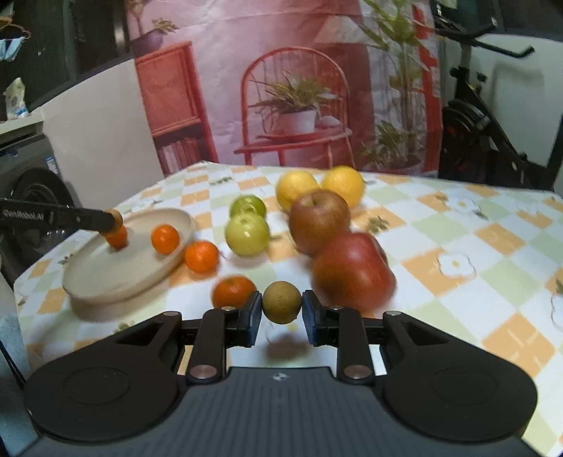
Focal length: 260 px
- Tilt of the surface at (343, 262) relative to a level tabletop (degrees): 32°
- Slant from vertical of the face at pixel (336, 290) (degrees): 21°
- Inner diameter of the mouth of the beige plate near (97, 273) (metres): 0.185m
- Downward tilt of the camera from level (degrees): 30°
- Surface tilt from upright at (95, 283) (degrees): 83°
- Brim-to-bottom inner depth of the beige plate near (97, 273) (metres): 0.023m
